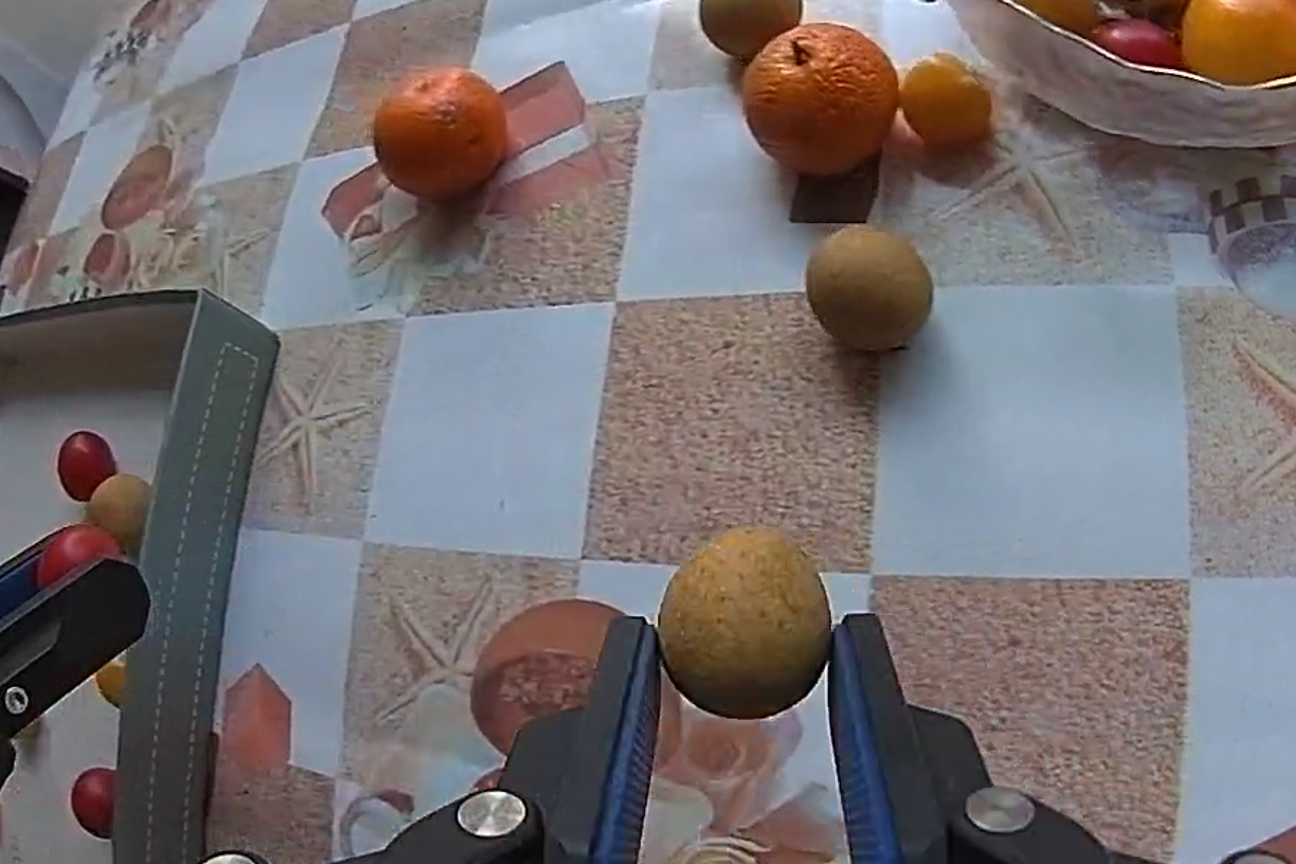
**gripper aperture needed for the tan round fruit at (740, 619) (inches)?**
0.9 inches or so.

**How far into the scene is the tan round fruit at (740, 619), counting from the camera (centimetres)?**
Roughly 11.5 centimetres from the viewpoint.

